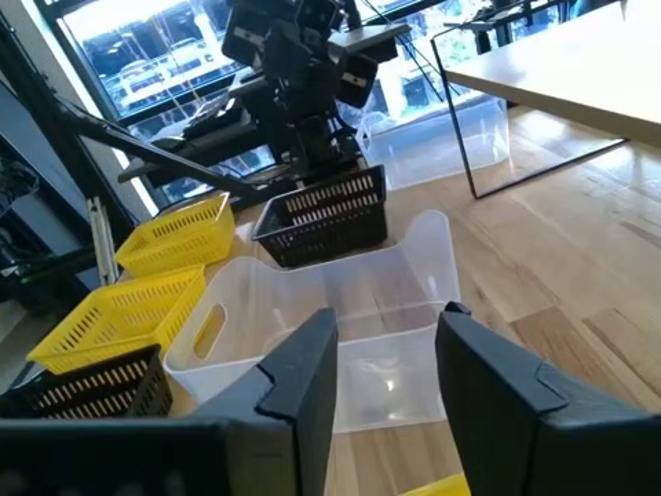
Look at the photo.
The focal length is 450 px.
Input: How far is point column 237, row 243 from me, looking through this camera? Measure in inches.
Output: 25.4 inches.
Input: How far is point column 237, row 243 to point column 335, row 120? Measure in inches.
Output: 10.4 inches.
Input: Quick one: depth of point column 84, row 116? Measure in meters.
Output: 0.678 meters.
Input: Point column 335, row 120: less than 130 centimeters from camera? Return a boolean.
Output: True
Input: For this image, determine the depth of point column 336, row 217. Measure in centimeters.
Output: 48.1 centimeters.
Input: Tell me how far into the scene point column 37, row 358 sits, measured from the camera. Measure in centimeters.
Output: 42.6 centimeters.
